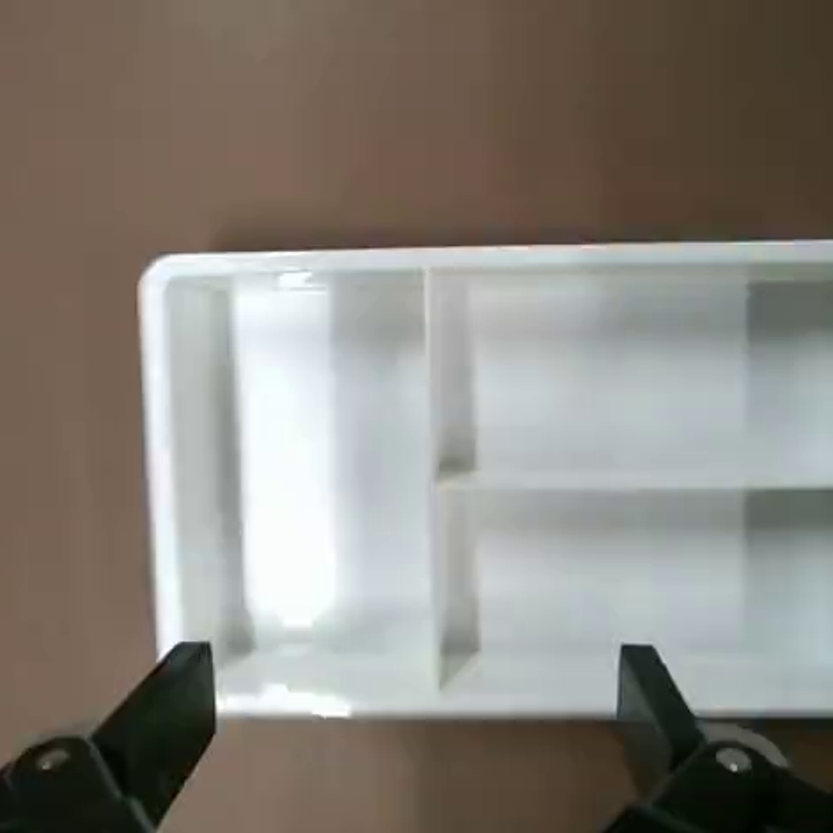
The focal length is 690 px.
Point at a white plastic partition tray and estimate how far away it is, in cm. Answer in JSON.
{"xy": [451, 474], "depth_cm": 24.0}
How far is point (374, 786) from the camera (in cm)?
25.3
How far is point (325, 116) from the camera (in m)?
0.236
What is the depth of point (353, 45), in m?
0.233
